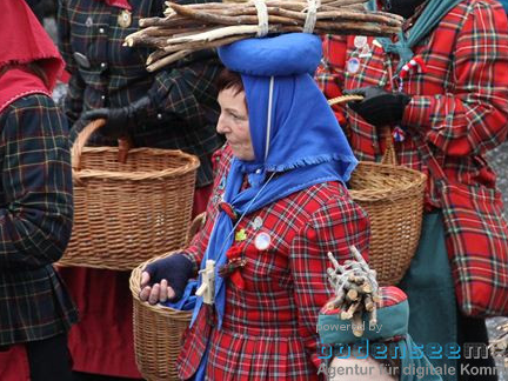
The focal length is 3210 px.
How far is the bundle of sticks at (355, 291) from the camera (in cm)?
743.0
